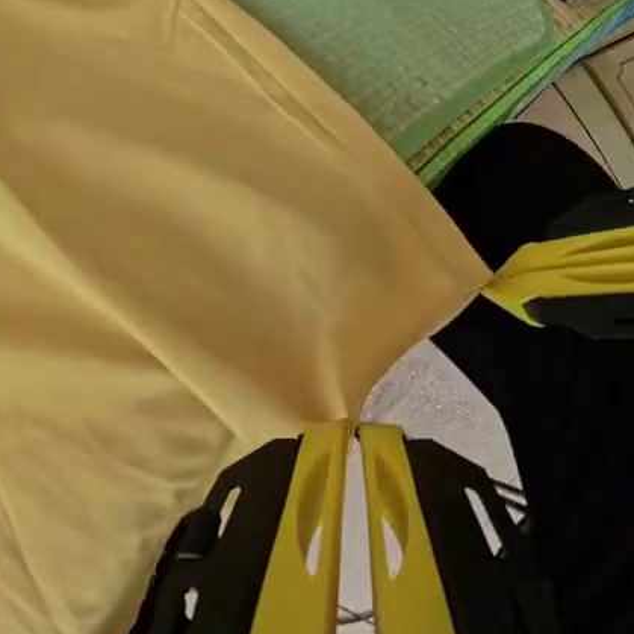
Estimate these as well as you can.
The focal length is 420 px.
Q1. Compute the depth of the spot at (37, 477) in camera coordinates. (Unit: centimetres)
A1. The distance from the camera to the spot at (37, 477) is 17.1 centimeters.

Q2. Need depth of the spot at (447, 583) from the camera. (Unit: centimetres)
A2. In this image, the depth of the spot at (447, 583) is roughly 6.6 centimeters.

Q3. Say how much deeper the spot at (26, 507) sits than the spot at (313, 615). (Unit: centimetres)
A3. Along the viewing axis, the spot at (26, 507) lies beyond the spot at (313, 615) by 10.6 centimeters.

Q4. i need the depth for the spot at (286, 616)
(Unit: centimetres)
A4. The distance between the lens and the spot at (286, 616) is 6.1 centimeters.

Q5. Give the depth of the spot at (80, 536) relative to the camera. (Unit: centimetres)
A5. The distance between the camera and the spot at (80, 536) comes out to 17.2 centimeters.

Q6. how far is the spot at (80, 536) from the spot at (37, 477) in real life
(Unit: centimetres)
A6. The 3D distance between the spot at (37, 477) and the spot at (80, 536) comes to 3.6 centimeters.

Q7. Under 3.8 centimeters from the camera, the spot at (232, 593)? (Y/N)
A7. N

